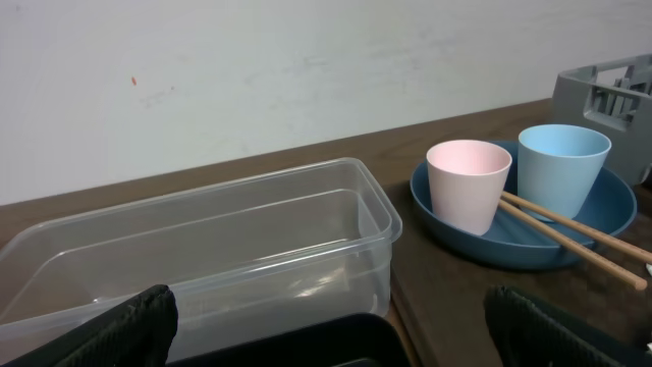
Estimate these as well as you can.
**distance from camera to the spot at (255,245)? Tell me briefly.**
Maybe 357 mm.

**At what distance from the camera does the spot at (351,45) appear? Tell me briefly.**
About 551 mm from the camera.

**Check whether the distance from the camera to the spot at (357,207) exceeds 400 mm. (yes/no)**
no

